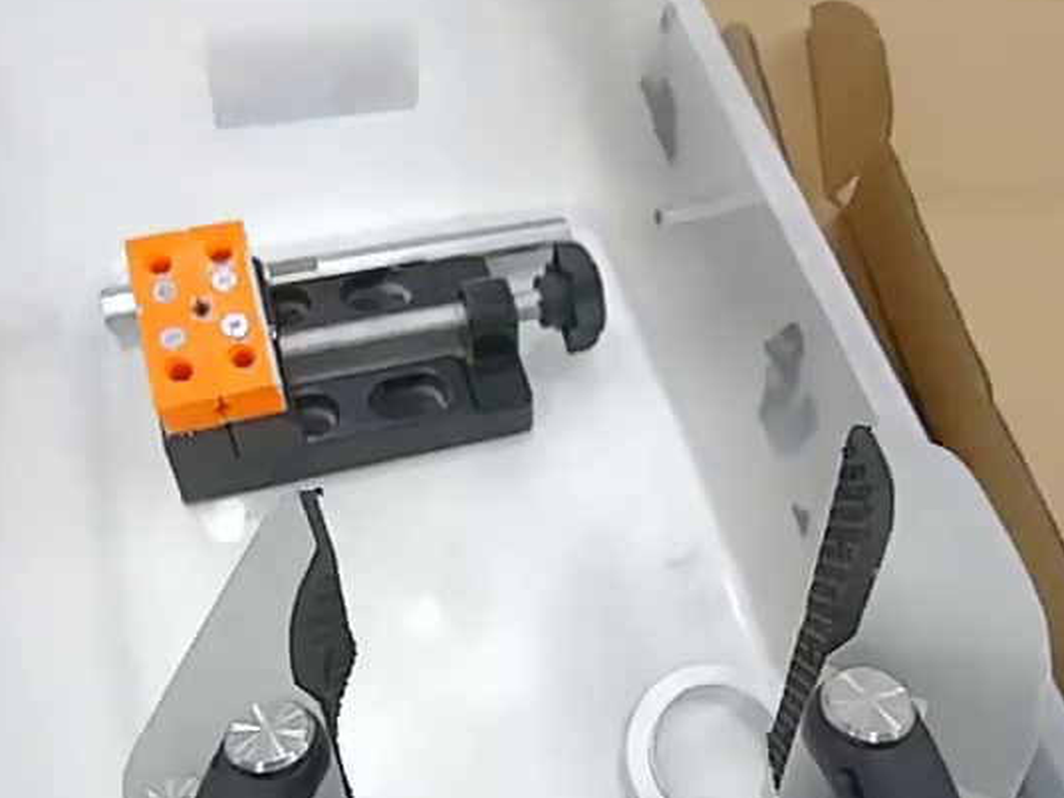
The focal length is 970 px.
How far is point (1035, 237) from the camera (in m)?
0.293
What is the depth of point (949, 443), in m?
0.211
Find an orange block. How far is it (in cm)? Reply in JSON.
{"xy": [203, 316], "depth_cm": 25.1}
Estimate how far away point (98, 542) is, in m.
0.269
